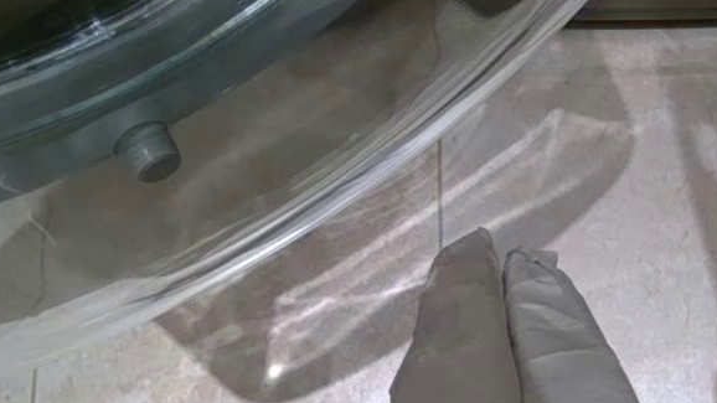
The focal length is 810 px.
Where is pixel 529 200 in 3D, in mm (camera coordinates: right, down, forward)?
(140, -1, 664)

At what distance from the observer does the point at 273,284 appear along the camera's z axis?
2.194 feet

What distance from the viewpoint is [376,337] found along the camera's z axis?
642 millimetres

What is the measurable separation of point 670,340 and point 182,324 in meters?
0.392

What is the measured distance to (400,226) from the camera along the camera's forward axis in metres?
0.670

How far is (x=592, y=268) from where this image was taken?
641mm

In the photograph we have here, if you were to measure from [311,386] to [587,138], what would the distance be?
306 mm

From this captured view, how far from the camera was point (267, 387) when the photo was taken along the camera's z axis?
2.095 feet

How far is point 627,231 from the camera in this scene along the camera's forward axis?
646mm

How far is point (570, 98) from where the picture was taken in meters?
0.689

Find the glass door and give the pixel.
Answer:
(4,37)

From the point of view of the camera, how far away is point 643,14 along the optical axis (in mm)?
675

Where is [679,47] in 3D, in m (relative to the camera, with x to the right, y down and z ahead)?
(0.274, -0.131, 0.692)
